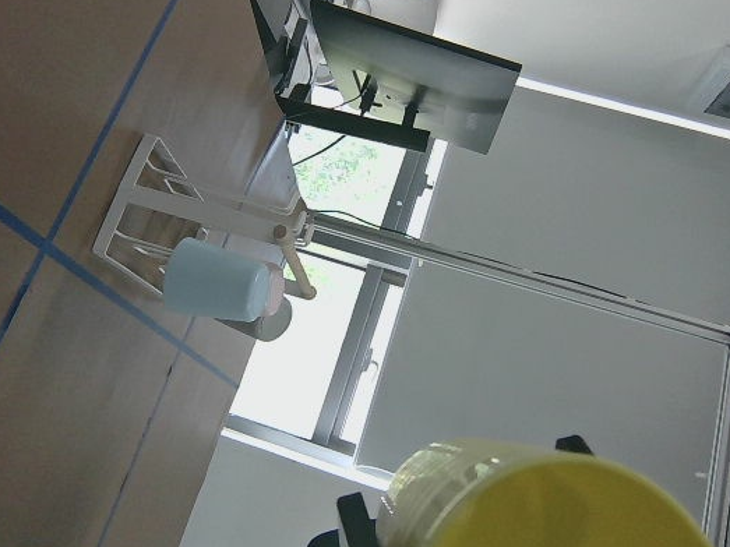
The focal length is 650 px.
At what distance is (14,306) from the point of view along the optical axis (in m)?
0.521

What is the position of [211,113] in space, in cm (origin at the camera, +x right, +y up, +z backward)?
(-18.8, 19.6, -78.4)

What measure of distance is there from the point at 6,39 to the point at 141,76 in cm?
18.4

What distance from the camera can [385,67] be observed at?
3.404ft

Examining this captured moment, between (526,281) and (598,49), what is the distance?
154.9 centimetres

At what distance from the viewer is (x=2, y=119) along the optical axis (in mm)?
444

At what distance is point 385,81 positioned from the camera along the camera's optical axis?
1101mm

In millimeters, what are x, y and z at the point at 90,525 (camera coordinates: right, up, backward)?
(-337, -309, -794)

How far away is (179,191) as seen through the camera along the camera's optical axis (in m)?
0.744

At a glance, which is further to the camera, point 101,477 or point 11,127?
point 101,477

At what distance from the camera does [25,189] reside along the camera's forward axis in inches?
19.33

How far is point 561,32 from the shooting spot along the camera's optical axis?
2.457 metres

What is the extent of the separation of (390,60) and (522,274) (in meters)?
0.544

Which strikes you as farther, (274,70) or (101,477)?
(274,70)

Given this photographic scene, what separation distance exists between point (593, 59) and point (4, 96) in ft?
8.210

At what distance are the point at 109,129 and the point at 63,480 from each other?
1.253ft

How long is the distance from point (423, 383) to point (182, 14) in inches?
81.60

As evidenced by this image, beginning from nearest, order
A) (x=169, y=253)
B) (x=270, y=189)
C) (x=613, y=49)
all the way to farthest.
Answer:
1. (x=169, y=253)
2. (x=270, y=189)
3. (x=613, y=49)

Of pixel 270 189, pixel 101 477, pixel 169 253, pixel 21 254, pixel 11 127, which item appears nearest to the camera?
pixel 11 127

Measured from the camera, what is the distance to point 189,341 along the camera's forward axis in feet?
3.090

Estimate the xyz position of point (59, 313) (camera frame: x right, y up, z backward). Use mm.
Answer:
(-280, -37, -588)

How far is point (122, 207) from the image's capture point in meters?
0.616
